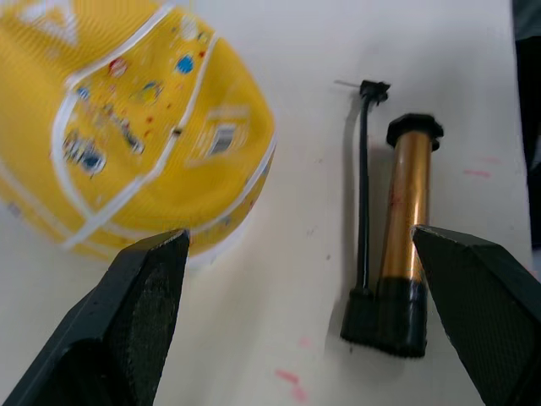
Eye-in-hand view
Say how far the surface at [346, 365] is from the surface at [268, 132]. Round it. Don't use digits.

Fifteen centimetres.

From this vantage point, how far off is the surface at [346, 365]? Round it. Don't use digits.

Nineteen centimetres.

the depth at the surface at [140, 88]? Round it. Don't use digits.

Twenty-one centimetres.

